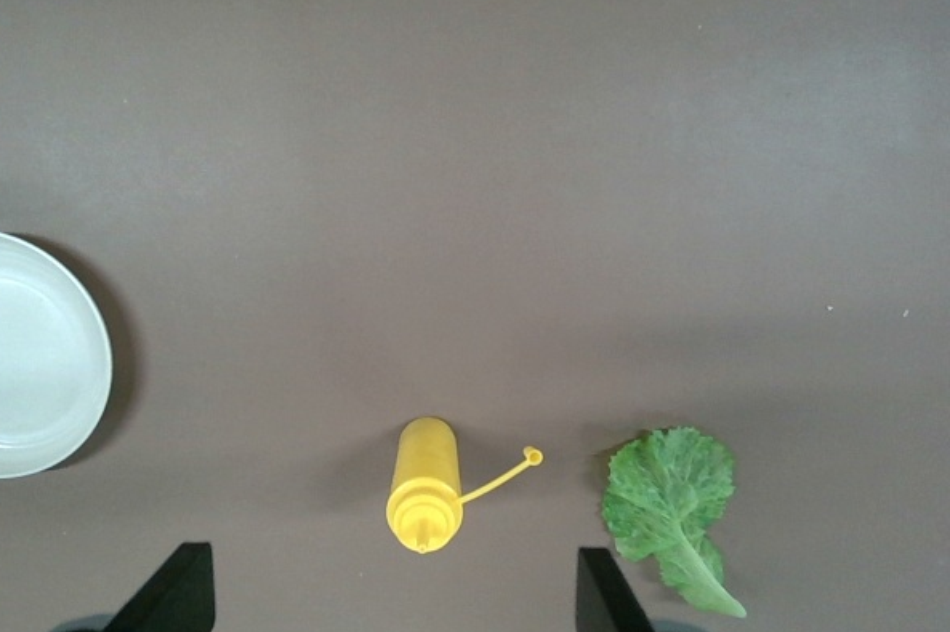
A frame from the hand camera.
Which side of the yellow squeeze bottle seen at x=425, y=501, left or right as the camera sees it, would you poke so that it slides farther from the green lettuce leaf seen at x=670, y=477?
Right.
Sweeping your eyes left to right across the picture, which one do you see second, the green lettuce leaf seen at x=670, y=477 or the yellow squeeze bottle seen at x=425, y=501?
The green lettuce leaf.
